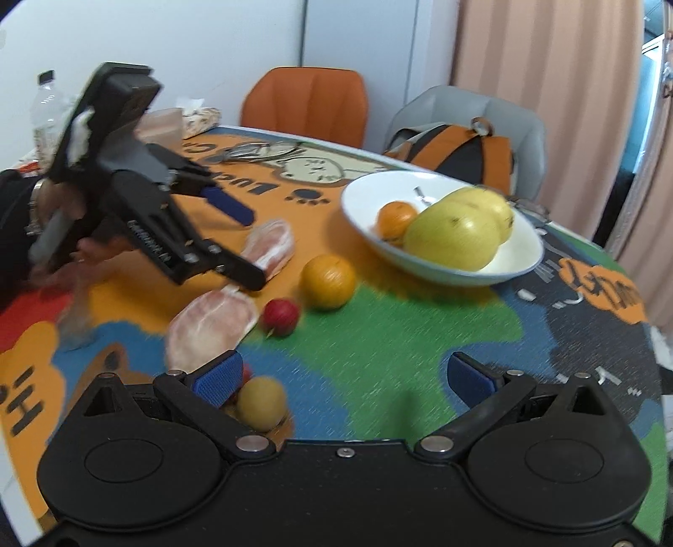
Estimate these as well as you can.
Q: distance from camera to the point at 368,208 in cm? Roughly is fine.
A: 32
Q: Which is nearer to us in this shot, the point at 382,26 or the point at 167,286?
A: point at 167,286
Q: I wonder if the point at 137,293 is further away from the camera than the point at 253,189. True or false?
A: false
